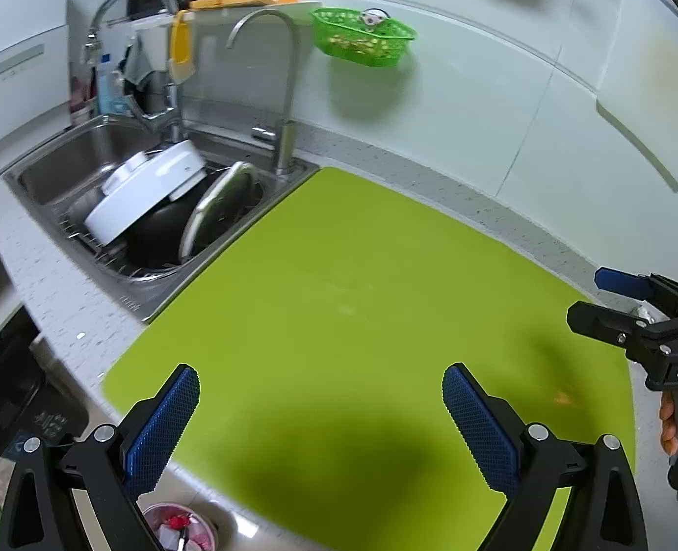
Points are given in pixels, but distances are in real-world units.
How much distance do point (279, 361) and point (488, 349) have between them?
0.240m

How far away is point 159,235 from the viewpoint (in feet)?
1.181

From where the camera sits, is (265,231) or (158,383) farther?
(265,231)

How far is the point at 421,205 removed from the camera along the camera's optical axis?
502 mm

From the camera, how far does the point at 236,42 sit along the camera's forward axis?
0.456 metres

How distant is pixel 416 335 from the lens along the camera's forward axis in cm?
31.4

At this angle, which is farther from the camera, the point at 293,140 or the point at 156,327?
the point at 293,140

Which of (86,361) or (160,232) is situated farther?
(160,232)

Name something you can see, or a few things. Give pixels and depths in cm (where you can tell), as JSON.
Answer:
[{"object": "lime-green mat", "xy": [342, 297], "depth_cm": 33.0}, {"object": "trash bin", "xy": [180, 537]}, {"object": "green basket", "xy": [362, 37], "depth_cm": 31.0}, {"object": "small orange scrap", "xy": [563, 398], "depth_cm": 29.0}, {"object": "steel sink", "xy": [87, 159], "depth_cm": 59.7}]

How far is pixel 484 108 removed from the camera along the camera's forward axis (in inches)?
15.24

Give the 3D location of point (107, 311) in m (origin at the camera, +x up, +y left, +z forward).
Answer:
(-0.037, 0.245, 0.250)

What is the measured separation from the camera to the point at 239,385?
238 mm

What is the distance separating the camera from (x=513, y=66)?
1.051 feet

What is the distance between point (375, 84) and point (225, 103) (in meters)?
0.336

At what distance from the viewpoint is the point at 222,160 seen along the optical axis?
19.70 inches

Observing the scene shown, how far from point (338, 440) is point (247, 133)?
604 mm

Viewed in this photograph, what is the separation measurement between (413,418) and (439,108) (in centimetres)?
44.9

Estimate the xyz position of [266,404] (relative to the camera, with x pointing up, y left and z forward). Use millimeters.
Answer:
(-109, 60, 233)
